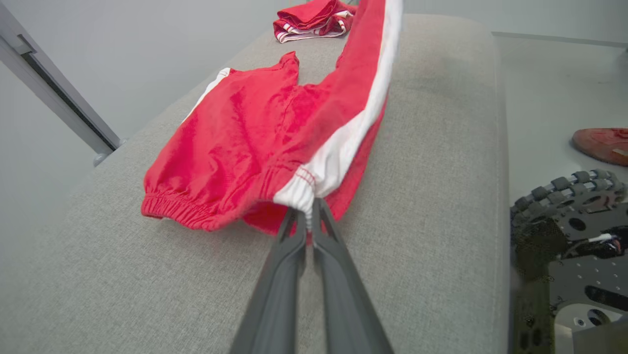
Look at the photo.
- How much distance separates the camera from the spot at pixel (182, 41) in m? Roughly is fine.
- About 0.67 meters.
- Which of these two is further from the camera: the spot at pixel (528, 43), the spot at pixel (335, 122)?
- The spot at pixel (528, 43).
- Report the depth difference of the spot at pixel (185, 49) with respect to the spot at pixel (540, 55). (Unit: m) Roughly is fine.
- About -0.27 meters.
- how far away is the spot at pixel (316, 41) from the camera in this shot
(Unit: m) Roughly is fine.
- About 0.45 meters.
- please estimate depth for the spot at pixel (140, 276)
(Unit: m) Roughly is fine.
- About 0.20 meters.
